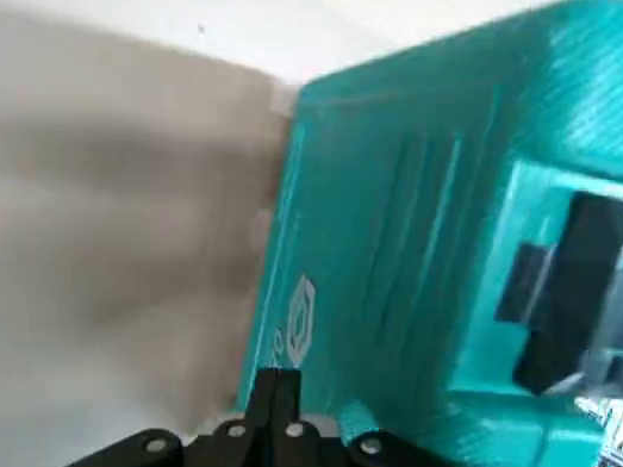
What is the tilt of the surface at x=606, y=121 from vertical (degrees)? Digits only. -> 51
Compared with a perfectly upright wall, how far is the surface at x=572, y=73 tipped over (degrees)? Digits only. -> 15
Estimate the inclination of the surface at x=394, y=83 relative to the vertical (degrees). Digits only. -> 26
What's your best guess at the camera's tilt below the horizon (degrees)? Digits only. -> 46
